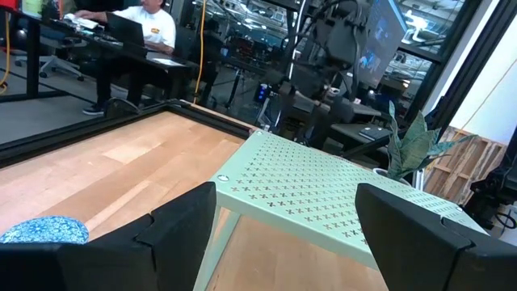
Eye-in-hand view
In the gripper's forward direction, the gap from the tips to the pale green perforated rectangular board at (286,184) measures 131 mm.
Taken left-right from the claw, the pale green perforated rectangular board at (286,184) is located 14 mm to the right.
